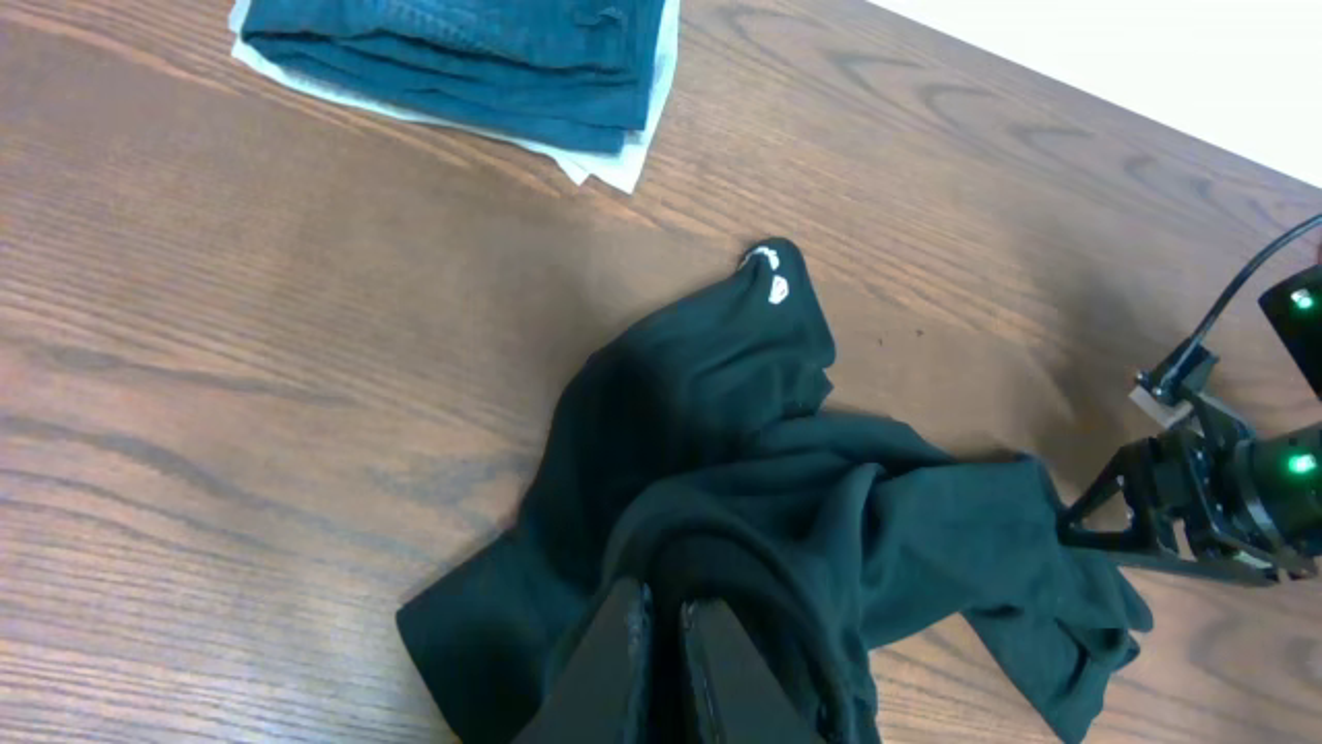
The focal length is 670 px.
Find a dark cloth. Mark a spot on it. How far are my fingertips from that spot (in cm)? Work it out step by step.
Where the fingertips would meet: at (659, 610), depth ~ 9.5 cm
Dark cloth: at (529, 69), depth ~ 43.6 cm
Ahead = object depth - fingertip depth = 43.6 - 9.5 = 34.1 cm
Right of the fingertips ~ -8.8 cm
Down from the fingertips ~ -23.2 cm
Total distance = sqrt(ahead**2 + right**2 + down**2) = sqrt(34.1**2 + (-8.8)**2 + (-23.2)**2) = 42.2 cm
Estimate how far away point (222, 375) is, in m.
0.367
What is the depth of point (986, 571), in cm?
42.1
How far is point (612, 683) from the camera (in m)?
0.064
